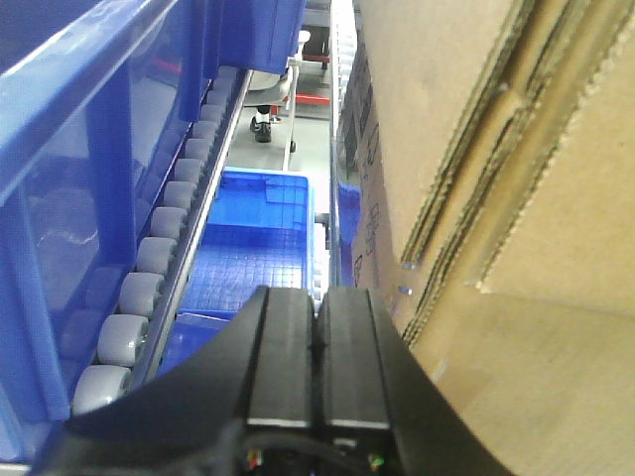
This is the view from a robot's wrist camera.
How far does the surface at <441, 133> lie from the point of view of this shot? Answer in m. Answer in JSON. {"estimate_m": 0.15}
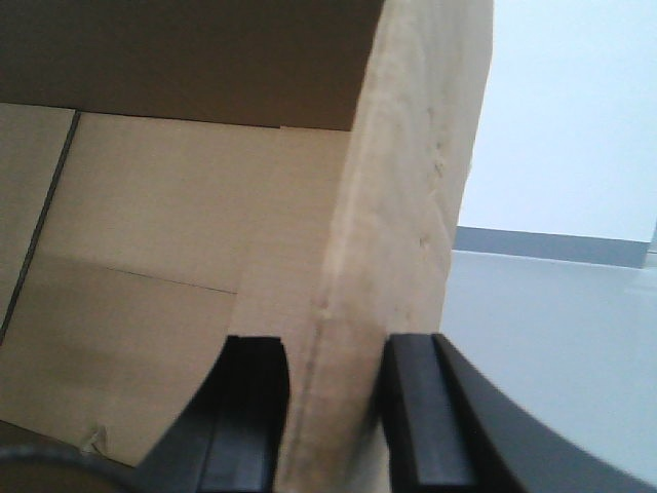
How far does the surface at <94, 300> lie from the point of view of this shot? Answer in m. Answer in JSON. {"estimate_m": 0.39}
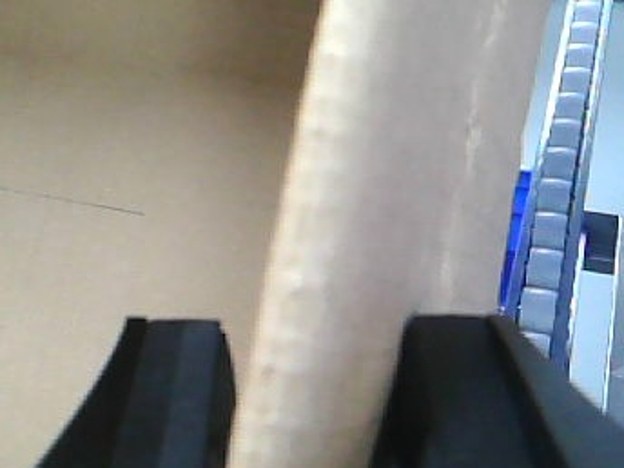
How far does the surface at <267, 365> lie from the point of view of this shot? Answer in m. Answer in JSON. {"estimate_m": 0.08}
